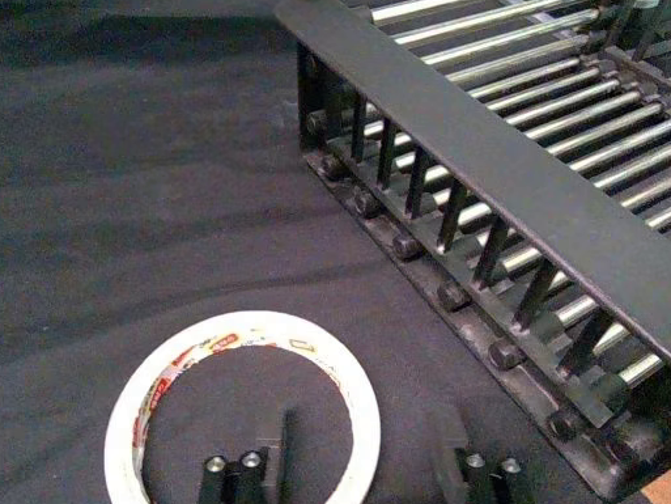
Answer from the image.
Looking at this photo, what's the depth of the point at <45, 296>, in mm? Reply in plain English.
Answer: That's 224 millimetres.
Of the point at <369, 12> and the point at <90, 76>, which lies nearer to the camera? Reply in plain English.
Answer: It looks like the point at <369, 12> is nearer.
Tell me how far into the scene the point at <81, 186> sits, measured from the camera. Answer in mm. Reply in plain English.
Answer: It's 274 millimetres away.
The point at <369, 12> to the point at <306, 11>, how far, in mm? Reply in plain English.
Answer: 36 millimetres
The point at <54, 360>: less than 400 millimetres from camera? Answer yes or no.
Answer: Yes.
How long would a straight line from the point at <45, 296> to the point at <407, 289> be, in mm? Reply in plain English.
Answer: Best guess: 158 millimetres.
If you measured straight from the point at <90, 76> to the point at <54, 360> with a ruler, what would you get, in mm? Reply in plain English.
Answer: Estimated: 227 millimetres.
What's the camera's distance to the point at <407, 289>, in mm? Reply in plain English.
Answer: It's roughly 227 millimetres from the lens.
